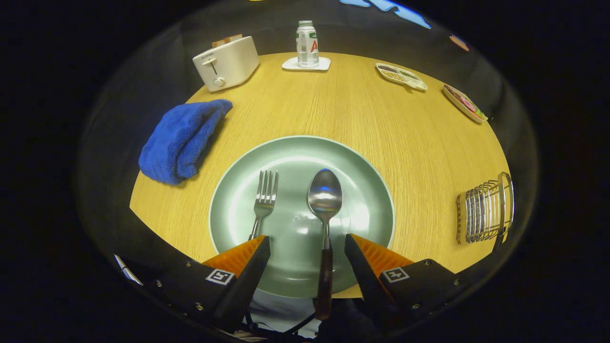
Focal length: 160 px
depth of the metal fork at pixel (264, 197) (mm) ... 168
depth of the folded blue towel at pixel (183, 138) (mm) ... 162
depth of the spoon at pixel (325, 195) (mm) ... 164
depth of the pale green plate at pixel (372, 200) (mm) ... 157
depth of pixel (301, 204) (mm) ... 169
